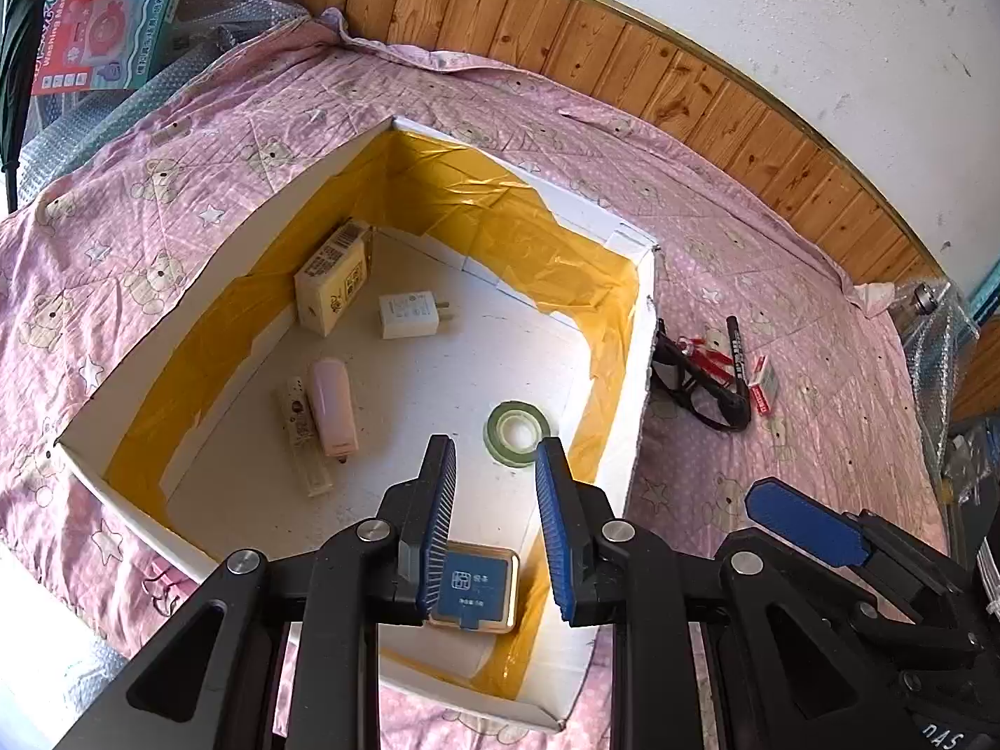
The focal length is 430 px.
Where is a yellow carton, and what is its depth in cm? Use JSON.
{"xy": [333, 282], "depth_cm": 27.8}
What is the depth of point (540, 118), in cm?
60.3
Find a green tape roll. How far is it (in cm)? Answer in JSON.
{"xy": [518, 411], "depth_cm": 31.0}
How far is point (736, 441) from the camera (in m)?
0.371
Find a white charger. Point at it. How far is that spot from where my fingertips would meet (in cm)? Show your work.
Where the fingertips would meet: pixel (492, 449), depth ≈ 13.1 cm
White charger: pixel (408, 315), depth ≈ 31.2 cm
Forward = object depth - fingertip depth = 31.2 - 13.1 = 18.1 cm
Right of the fingertips ≈ -6.2 cm
Down from the fingertips ≈ -5.0 cm
Distance = √(forward² + right² + down²) = √(18.1² + (-6.2)² + (-5.0)²) = 19.8 cm
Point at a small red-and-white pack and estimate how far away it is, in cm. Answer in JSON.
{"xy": [763, 385], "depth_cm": 39.5}
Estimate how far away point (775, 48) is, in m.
0.463
